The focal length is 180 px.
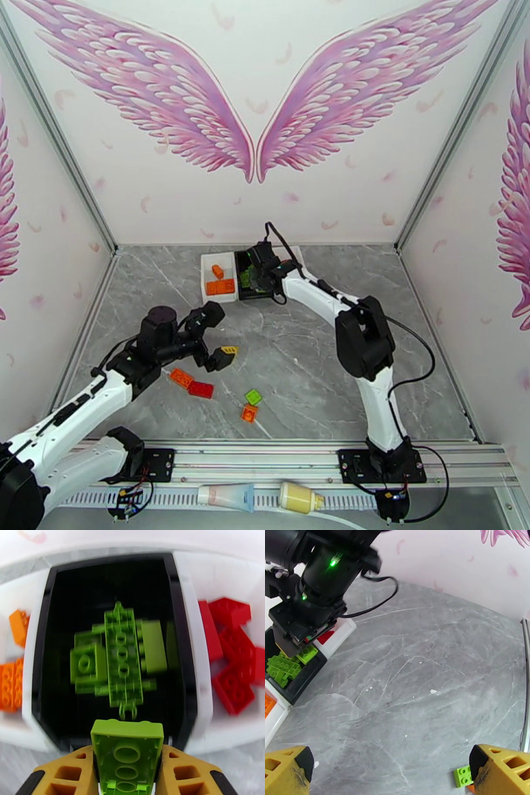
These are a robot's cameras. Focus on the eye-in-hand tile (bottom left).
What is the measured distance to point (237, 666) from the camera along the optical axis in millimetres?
164

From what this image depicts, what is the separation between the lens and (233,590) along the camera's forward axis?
0.589 ft

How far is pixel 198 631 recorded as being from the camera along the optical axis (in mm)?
125

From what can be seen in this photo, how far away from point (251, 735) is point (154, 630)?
145 millimetres

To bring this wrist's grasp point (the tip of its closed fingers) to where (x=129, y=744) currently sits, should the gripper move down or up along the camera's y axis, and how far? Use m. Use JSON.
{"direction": "up", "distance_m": 0.017}

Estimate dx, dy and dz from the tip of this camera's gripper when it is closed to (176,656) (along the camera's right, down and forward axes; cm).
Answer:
(3.4, -5.4, 4.1)

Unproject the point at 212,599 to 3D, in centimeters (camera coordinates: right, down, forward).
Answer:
(10.0, -7.7, 20.0)

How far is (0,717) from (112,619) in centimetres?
19.9

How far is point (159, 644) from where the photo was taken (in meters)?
0.17

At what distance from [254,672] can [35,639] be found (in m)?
0.19

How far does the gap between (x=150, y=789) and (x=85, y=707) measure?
12.5 cm

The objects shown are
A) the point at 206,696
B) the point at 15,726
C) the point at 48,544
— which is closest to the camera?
the point at 206,696

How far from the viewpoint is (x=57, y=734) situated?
5.41 inches

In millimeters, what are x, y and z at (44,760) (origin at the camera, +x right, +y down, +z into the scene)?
(-110, 124, 184)

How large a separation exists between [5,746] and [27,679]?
15.9 cm

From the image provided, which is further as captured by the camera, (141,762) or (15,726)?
(15,726)

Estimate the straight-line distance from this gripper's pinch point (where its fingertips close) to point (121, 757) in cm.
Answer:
2.0

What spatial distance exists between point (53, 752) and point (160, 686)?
0.15 meters

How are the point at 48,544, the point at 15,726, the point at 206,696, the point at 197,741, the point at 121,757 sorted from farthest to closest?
the point at 48,544 > the point at 15,726 > the point at 197,741 > the point at 206,696 > the point at 121,757

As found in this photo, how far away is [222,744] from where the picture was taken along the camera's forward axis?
0.14 metres

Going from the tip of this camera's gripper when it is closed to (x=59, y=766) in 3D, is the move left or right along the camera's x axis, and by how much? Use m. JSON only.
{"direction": "left", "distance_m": 0.029}

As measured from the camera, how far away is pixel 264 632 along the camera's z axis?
0.542 feet

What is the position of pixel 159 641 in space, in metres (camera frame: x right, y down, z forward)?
(0.026, -0.019, 0.170)

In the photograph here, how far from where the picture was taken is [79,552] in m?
0.25

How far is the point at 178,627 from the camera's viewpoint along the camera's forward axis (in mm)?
126

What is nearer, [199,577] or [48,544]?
[199,577]
